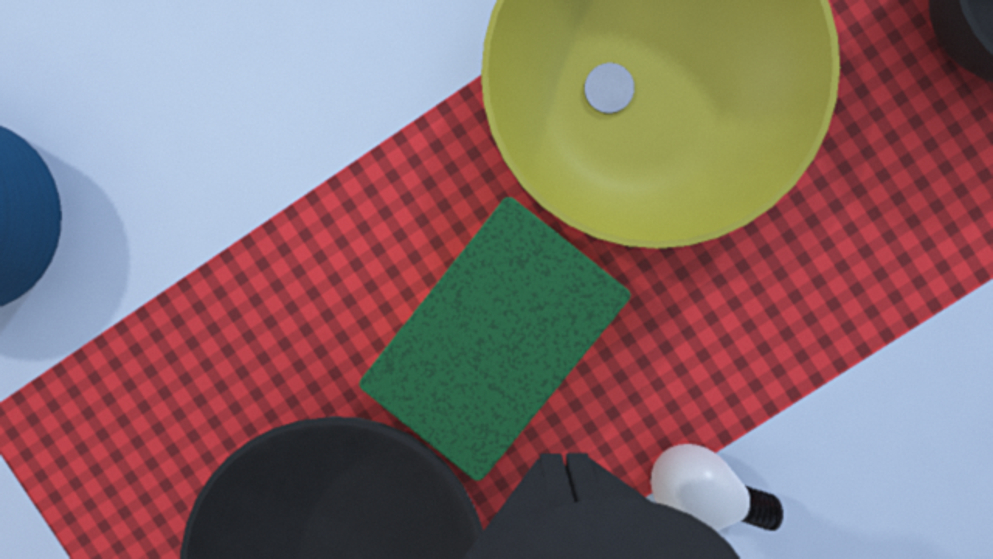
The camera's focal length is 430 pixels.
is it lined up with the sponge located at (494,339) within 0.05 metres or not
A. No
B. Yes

B. Yes

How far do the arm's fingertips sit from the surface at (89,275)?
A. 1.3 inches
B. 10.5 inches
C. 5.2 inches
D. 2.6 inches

B. 10.5 inches

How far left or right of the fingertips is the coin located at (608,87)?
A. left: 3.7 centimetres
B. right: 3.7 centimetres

B. right: 3.7 centimetres

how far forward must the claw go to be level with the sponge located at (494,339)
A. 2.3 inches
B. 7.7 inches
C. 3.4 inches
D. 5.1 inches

A. 2.3 inches

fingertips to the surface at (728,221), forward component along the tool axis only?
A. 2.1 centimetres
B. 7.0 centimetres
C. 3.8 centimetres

B. 7.0 centimetres

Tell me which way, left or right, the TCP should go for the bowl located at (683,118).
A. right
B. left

A. right

